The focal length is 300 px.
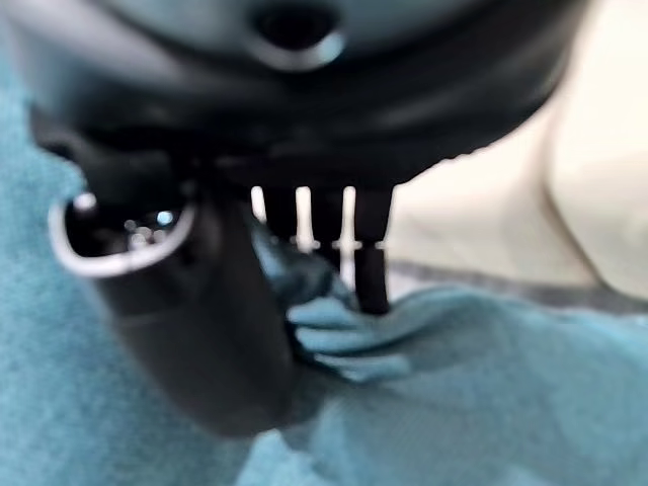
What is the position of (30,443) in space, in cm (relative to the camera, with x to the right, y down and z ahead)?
(-7.6, 5.0, 7.8)

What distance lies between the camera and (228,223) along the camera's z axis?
6.3cm

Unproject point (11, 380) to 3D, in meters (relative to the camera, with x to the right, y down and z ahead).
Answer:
(-0.079, 0.032, 0.077)

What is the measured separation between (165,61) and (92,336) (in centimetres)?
7.9

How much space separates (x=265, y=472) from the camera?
3.43 inches

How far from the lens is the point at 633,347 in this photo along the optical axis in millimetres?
104

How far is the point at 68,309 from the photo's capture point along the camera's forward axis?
8.1 cm

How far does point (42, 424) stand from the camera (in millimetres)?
77

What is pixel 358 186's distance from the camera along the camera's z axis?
72 millimetres

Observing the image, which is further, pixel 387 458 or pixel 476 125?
pixel 387 458

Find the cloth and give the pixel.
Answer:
(457, 395)

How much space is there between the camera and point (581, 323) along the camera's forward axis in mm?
112

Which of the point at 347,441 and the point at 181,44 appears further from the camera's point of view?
the point at 347,441

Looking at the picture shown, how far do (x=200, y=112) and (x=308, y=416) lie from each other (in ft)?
0.265

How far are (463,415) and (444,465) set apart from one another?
0.014 metres

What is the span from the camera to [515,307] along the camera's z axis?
4.20 inches

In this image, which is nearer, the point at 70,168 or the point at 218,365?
the point at 218,365

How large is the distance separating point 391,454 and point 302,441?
25mm
